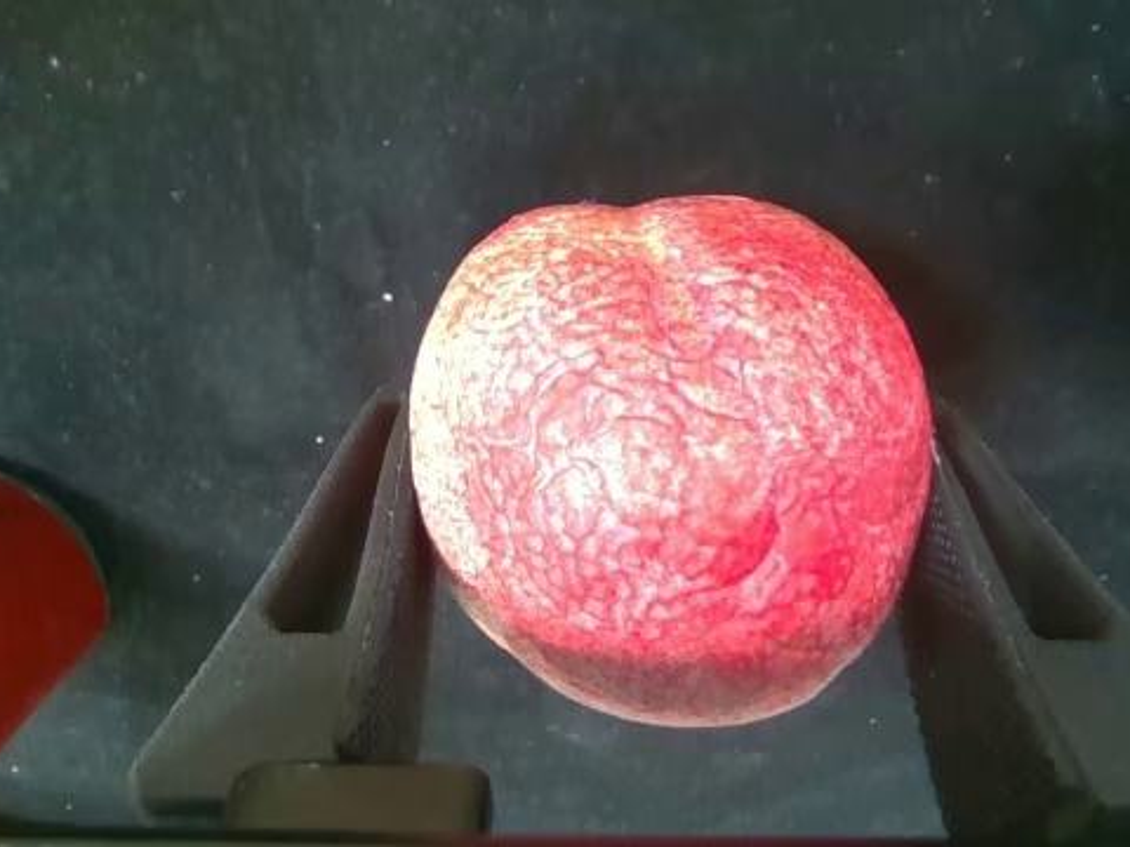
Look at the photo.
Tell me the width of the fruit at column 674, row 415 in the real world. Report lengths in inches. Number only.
2.7
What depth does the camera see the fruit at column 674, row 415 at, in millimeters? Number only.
87
